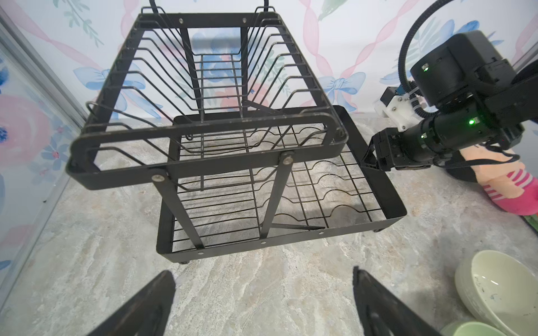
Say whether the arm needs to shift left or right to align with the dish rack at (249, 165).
Left

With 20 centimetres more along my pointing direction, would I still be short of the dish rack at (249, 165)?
No

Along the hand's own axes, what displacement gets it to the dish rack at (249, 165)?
Left: 1.3 centimetres, up: 2.3 centimetres, forward: 7.6 centimetres

